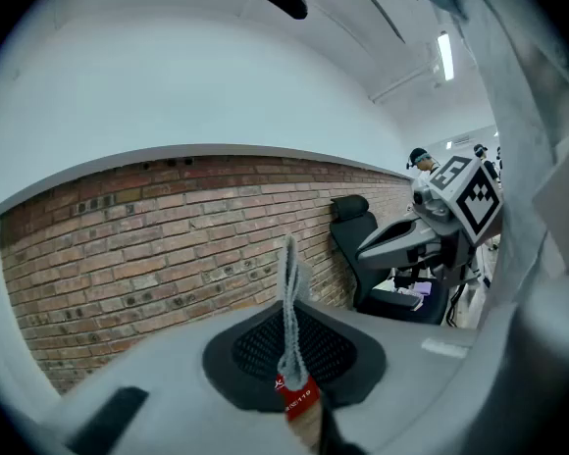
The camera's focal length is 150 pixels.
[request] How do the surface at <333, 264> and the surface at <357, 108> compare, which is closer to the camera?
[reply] Looking at the surface at <333, 264> and the surface at <357, 108>, what sits nearer the lens is the surface at <333, 264>.
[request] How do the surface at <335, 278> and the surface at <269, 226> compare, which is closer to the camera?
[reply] Looking at the surface at <335, 278> and the surface at <269, 226>, what sits nearer the lens is the surface at <269, 226>.
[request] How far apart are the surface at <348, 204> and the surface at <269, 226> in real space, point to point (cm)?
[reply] As the crow flies, the surface at <348, 204> to the surface at <269, 226> is 55.8 centimeters.
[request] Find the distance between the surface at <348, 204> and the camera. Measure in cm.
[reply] The depth of the surface at <348, 204> is 94.3 centimeters.
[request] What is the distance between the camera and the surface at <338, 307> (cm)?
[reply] Seen from the camera, the surface at <338, 307> lies at a depth of 99.4 centimeters.
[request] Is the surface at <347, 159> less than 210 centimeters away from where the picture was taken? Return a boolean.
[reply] true
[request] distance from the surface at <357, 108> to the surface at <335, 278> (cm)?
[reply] The segment joining the surface at <357, 108> and the surface at <335, 278> has a length of 189.8 centimeters.
